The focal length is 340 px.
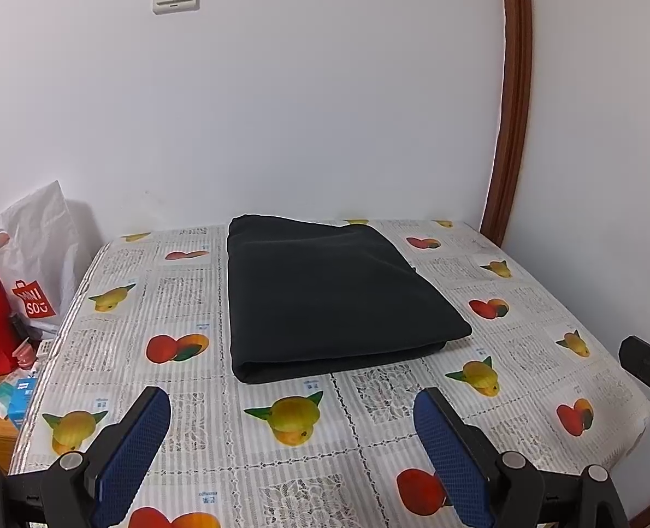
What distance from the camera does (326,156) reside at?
706 millimetres

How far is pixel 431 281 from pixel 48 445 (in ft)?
2.005

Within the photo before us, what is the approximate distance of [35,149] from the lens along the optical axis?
492 mm

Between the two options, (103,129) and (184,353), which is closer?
(184,353)

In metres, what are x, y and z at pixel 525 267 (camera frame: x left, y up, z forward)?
(-0.541, 0.004, 0.795)

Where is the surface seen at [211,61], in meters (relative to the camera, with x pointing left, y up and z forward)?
(0.207, 0.399, 0.545)

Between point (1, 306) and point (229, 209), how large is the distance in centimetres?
56.6

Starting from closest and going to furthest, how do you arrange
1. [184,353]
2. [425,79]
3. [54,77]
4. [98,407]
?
[98,407]
[184,353]
[54,77]
[425,79]

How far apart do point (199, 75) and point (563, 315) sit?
2.727ft

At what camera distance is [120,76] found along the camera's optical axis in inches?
19.57

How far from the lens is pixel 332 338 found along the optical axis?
353 millimetres

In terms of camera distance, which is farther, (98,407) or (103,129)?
(103,129)

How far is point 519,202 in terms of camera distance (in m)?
0.792

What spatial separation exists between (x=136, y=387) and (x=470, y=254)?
2.209 ft

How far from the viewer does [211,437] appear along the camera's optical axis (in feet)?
0.928

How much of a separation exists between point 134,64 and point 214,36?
0.538ft

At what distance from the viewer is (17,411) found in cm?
34.6

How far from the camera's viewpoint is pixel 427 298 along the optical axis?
0.412 metres

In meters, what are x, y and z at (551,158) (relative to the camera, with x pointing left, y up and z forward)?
(-0.559, 0.270, 0.664)

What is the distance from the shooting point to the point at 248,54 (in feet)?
1.829

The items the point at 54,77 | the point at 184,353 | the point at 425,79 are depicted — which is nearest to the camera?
the point at 184,353

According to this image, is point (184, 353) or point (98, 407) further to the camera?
point (184, 353)

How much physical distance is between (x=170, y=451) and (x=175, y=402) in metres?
0.061
